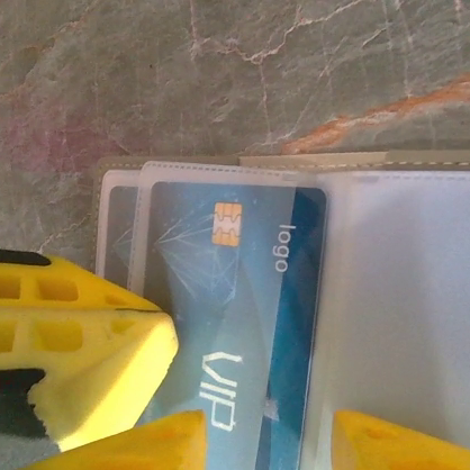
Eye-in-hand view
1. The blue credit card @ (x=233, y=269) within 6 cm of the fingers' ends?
Yes.
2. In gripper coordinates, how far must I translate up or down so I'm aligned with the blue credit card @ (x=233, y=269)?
Up by 2.2 cm.
